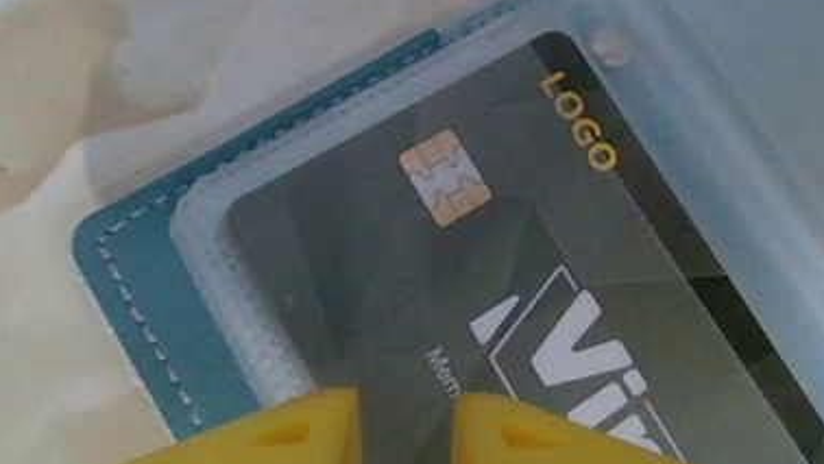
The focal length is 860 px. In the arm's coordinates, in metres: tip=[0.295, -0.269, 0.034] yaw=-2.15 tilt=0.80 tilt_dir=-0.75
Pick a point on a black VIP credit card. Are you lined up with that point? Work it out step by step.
Black VIP credit card: at (493, 240)
Spot straight below the gripper: (392, 433)
Offset right in the picture ~ 0.013 m
Offset up in the picture ~ 0.024 m
Picture right, in the arm's axes = (cos(yaw), sin(yaw)) = (cos(-2.15), sin(-2.15)) = (-0.547, -0.837)
Picture up, in the arm's axes = (-sin(yaw), cos(yaw)) = (0.837, -0.547)
Move = offset right * picture right + offset up * picture up = 0.013 * (-0.547, -0.837) + 0.024 * (0.837, -0.547) = (0.013, -0.024) m
New position = tip + move = (0.295, -0.269) + (0.013, -0.024) = (0.308, -0.293) m
Distance to move = sqrt(0.013**2 + (-0.024)**2) = 0.027 m
Lined up (within 0.02 m)? 0.027 >= 0.02, so no
